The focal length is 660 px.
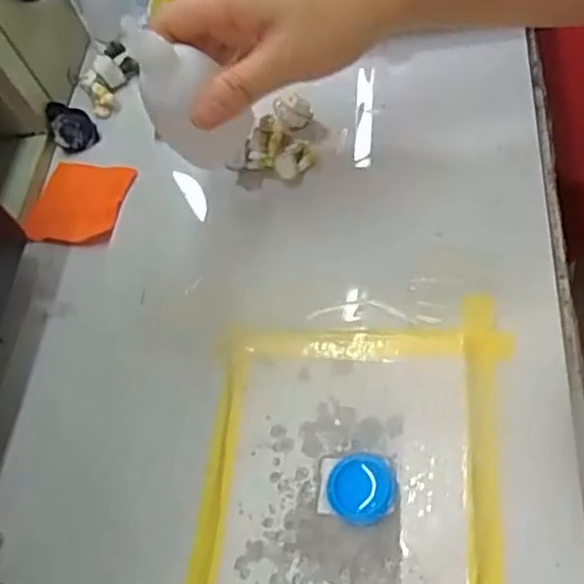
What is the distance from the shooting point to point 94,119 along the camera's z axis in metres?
0.454

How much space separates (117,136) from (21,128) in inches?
2.23

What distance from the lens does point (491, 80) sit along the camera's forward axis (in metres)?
0.400

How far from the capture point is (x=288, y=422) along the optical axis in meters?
0.321

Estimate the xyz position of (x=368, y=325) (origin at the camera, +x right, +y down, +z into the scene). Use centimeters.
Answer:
(4.2, 1.6, 33.7)

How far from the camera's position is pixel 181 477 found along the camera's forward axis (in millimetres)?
326

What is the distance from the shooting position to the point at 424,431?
304 millimetres

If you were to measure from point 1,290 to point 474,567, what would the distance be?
0.289m

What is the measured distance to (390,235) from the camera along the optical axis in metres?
0.358

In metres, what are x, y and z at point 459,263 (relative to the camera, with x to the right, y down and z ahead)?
(0.091, -0.016, 0.343)

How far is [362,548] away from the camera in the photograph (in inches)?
11.23

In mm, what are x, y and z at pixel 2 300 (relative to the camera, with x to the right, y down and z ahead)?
(-155, 3, 394)

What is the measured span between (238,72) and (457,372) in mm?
175

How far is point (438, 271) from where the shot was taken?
0.343 metres

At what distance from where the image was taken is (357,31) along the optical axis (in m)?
0.318
